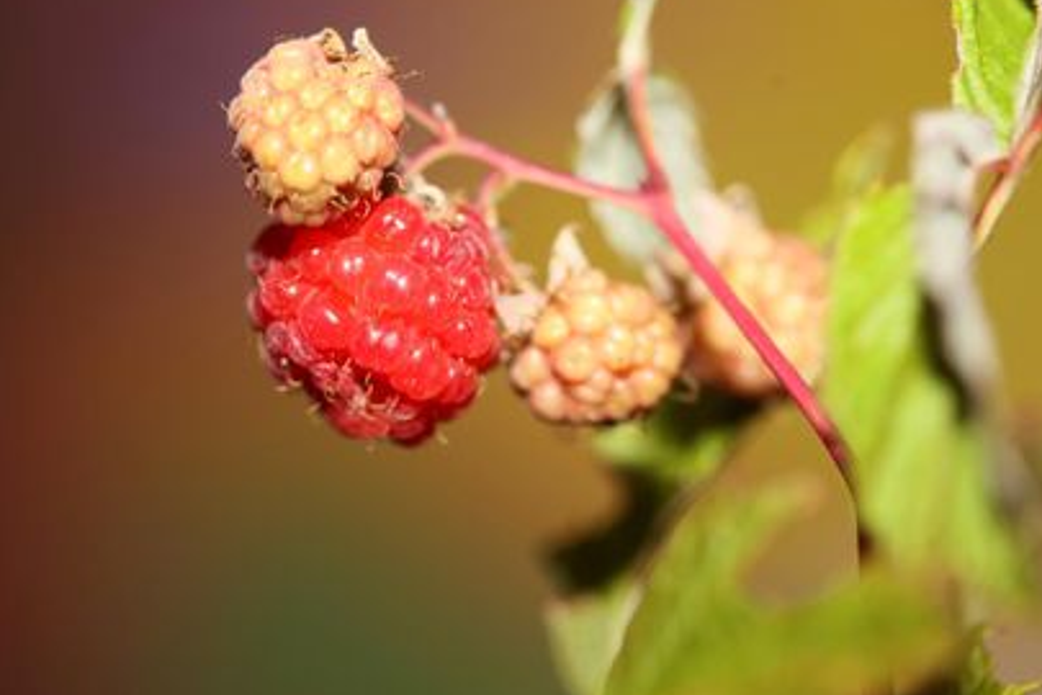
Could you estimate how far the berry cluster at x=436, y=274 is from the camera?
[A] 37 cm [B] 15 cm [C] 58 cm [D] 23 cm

B

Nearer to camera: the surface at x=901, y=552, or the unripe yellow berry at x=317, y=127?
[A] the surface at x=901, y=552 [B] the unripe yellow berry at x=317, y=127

A

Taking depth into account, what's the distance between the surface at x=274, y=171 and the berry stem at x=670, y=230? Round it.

3 cm.

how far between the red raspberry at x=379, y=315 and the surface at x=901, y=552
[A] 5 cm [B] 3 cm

A

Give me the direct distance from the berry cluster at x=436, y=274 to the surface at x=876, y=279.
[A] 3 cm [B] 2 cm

A

